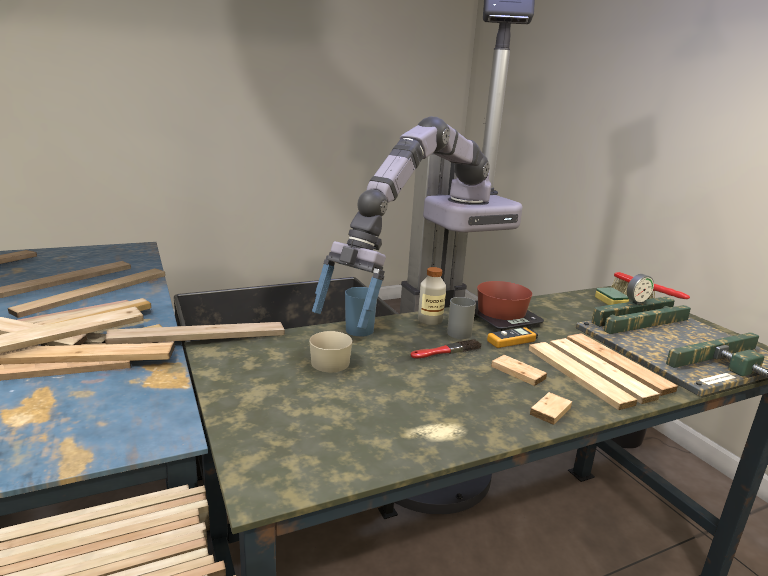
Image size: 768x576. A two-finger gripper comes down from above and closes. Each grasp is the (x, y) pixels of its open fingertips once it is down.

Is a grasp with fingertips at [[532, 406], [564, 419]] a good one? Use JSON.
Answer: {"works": true}

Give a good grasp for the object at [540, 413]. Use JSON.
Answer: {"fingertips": [[534, 401], [573, 416]]}

